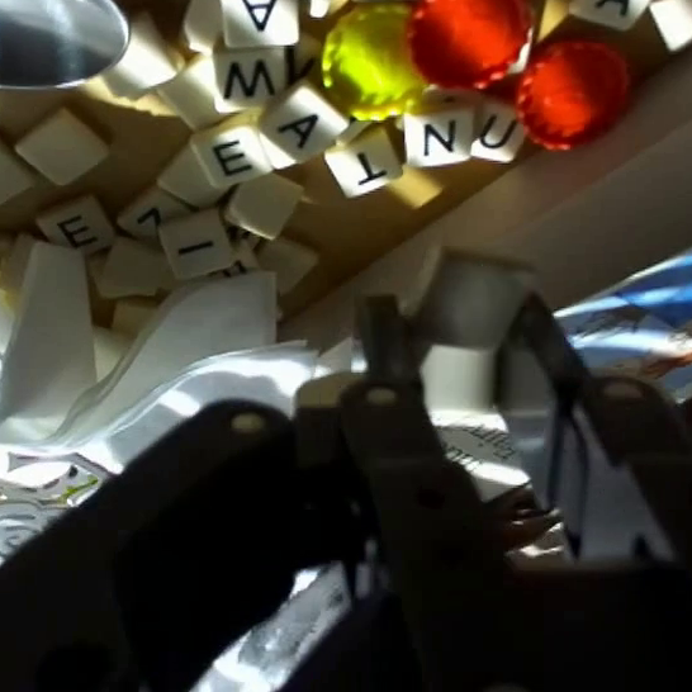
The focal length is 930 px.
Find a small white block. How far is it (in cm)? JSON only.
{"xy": [62, 148], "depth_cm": 25.4}
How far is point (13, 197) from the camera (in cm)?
26.8
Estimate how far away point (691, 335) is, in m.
0.261
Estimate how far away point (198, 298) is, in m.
0.283
